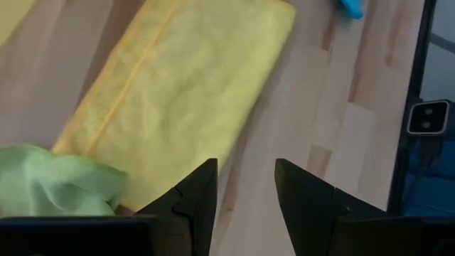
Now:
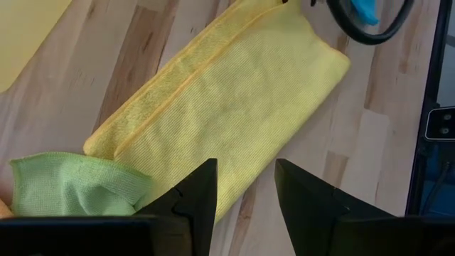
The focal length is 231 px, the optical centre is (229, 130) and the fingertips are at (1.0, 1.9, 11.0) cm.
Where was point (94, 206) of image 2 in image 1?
[66, 203]
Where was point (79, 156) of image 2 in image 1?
[44, 152]
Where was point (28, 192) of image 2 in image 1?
out of view
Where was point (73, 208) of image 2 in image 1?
[43, 205]
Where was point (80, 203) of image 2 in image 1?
[50, 200]
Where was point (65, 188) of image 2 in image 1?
[31, 185]
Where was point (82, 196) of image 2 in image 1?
[51, 193]
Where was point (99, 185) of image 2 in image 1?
[69, 182]
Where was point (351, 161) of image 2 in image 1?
[334, 154]
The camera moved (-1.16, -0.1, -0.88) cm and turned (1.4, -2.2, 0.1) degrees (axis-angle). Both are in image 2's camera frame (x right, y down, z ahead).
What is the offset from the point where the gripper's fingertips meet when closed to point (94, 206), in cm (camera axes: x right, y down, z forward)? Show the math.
Match in image 1: (66, 203)
Lens distortion: small, but the point shifts too little to triangulate reliably
Estimated depth ~ 21.8 cm
Right of the camera = (x - centre x) * depth / focal length = (94 - 229) * 21.8 / 231 = -12.7 cm
Down from the camera = (y - centre y) * depth / focal length = (206 - 130) * 21.8 / 231 = 7.2 cm
Offset = (right, down, depth) - fingertips = (-12.7, 7.2, 21.8) - (1.0, 1.9, 11.0) = (-13.7, 5.3, 10.8) cm
Is that point where the fingertips would close? no
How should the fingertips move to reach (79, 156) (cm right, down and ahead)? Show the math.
Match in image 1: (44, 152)
Lens distortion: small, but the point shifts too little to triangulate reliably
Estimated depth ~ 22.4 cm
Right of the camera = (x - centre x) * depth / focal length = (79 - 229) * 22.4 / 231 = -14.5 cm
Down from the camera = (y - centre y) * depth / focal length = (156 - 130) * 22.4 / 231 = 2.5 cm
Offset = (right, down, depth) - fingertips = (-14.5, 2.5, 22.4) - (1.0, 1.9, 11.0) = (-15.5, 0.6, 11.4) cm
Is that point where the fingertips would close? no
